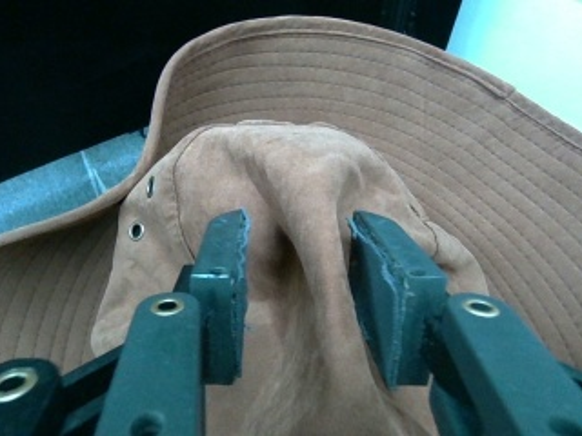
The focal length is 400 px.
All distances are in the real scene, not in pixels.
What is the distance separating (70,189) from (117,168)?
16.6cm

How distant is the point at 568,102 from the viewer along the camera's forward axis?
4.411ft

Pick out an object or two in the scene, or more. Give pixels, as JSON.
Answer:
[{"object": "crown", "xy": [308, 198]}]

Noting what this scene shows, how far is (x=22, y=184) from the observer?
1254mm

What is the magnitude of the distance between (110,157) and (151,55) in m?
0.402

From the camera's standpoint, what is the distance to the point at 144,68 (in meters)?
1.138

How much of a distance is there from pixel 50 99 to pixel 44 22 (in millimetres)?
206

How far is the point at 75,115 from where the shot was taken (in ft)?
3.656

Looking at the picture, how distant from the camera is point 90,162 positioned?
4.310 feet

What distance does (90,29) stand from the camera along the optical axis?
0.976 m

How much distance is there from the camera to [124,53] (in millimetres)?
1073

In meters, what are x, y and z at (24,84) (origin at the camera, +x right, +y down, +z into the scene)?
(-0.687, -0.346, 0.970)

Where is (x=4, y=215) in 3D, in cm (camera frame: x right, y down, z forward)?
(-90.7, -0.9, 118.7)

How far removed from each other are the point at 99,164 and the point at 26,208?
265mm

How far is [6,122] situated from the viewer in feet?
3.303
